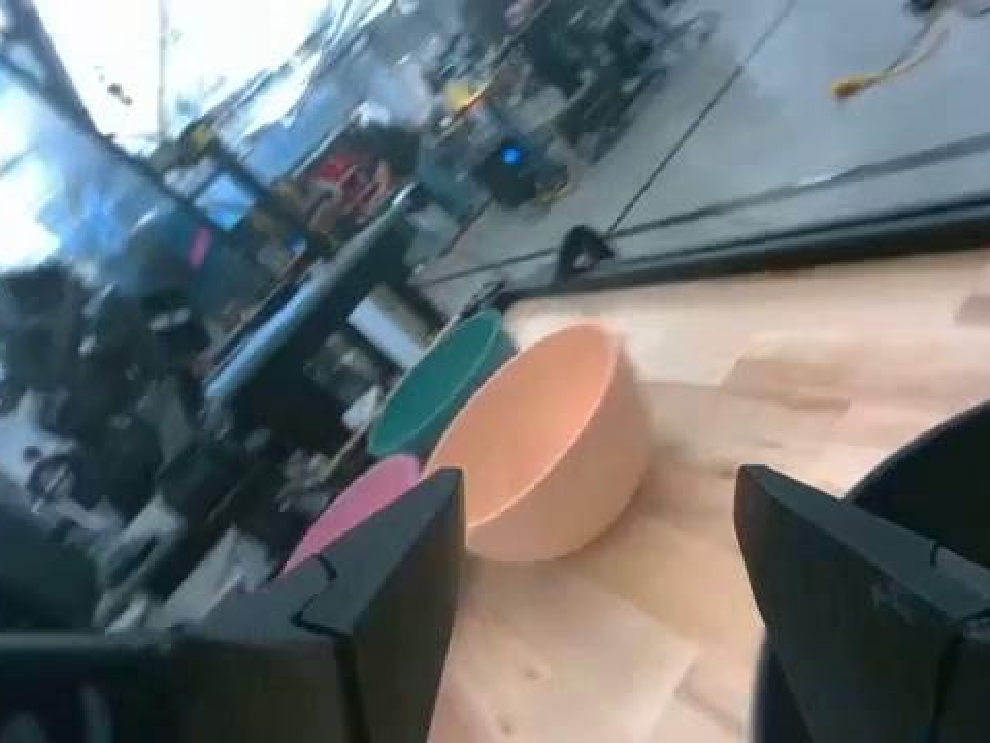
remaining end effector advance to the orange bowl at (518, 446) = 30.2cm
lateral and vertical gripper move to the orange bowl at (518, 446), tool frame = 2.3cm to the left, 14.4cm down
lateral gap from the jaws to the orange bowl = 2.3cm to the left
